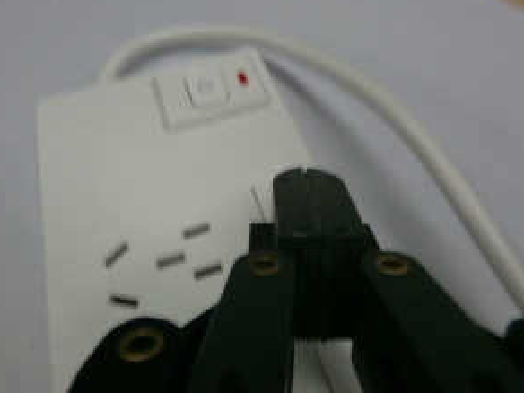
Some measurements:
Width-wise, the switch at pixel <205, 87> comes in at 13 mm.
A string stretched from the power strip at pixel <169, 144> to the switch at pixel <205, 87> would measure 26 mm.
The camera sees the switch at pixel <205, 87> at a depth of 139 mm.
